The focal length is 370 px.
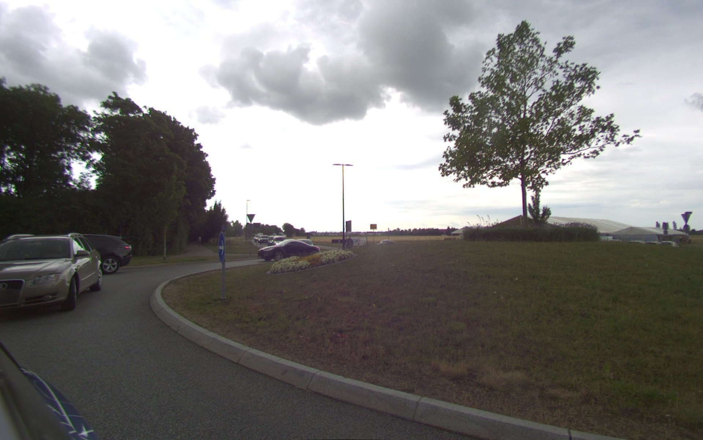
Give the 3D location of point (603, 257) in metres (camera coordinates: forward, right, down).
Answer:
(7.46, 5.25, 0.77)

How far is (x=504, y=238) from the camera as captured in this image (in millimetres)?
11440

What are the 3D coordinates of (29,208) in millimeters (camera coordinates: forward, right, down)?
(23011, -19943, -612)

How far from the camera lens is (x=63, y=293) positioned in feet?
22.3

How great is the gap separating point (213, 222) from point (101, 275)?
54.5m

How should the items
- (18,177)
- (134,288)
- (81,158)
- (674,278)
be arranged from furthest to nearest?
(81,158) → (18,177) → (134,288) → (674,278)

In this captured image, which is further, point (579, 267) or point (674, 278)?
point (579, 267)

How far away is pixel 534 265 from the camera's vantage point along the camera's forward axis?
6.84 meters

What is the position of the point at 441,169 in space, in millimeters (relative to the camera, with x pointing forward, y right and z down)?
(14945, 3917, -1943)

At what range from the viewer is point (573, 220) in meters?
12.0

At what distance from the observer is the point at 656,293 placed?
511 centimetres

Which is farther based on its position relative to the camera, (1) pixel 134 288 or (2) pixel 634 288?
(1) pixel 134 288

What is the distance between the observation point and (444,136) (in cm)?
1406

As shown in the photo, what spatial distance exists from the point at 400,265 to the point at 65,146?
30.7 meters

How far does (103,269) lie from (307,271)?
5.60m

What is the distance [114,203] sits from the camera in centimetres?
2830

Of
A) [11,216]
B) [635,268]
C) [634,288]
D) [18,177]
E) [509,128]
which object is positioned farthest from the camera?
[18,177]

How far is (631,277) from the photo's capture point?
5.94 metres

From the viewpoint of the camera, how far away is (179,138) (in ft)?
123

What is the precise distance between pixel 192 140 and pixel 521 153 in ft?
118

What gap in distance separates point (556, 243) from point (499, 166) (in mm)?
5065

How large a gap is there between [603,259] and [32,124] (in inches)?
1351
